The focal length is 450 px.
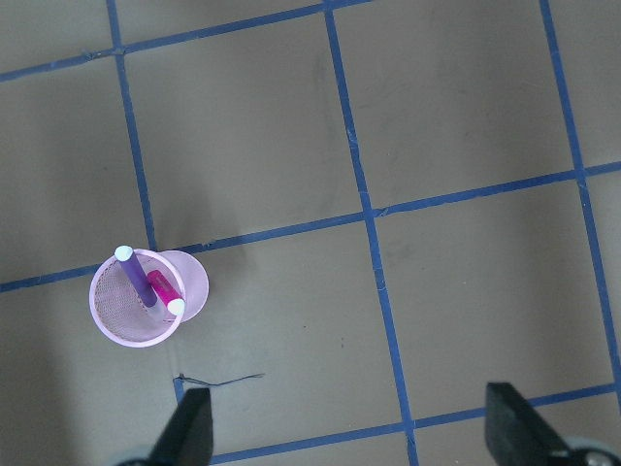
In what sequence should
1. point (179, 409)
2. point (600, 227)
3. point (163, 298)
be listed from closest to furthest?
point (179, 409) < point (163, 298) < point (600, 227)

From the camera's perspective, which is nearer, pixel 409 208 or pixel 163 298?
pixel 163 298

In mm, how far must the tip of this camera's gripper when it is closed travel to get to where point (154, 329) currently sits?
346

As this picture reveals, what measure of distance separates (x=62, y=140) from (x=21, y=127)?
5.1cm

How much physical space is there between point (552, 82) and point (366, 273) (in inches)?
11.61

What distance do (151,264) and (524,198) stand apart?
410mm

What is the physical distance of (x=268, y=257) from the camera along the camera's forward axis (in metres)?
0.508

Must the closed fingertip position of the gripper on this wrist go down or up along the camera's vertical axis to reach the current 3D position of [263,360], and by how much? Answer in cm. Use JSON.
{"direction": "down", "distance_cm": 8.6}

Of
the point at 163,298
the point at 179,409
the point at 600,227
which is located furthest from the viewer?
the point at 600,227

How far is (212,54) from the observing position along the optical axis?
1.672ft

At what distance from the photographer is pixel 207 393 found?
5.62 inches

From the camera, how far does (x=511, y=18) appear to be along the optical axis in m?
0.499

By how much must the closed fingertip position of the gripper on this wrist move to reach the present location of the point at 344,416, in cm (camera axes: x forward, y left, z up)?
(34.4, -2.4, -14.7)

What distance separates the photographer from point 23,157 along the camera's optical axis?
0.518m

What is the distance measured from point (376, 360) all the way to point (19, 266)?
0.422 metres

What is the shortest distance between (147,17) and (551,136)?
0.473 m

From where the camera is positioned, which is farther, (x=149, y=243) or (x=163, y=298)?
(x=149, y=243)

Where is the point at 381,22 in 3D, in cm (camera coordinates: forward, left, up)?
(50.4, -7.7, 23.5)

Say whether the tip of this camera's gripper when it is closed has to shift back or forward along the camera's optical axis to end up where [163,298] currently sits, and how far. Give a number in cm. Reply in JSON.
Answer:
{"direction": "forward", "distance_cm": 26.2}

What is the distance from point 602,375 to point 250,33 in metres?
0.544

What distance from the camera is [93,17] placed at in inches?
20.26

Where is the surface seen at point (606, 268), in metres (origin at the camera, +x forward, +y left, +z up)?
(0.494, -0.323, -0.039)

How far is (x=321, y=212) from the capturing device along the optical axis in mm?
505

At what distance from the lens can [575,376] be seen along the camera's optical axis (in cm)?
49.5

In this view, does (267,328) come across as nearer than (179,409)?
No

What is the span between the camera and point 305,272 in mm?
506

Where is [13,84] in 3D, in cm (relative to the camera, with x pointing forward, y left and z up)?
(51.8, 34.6, 17.1)
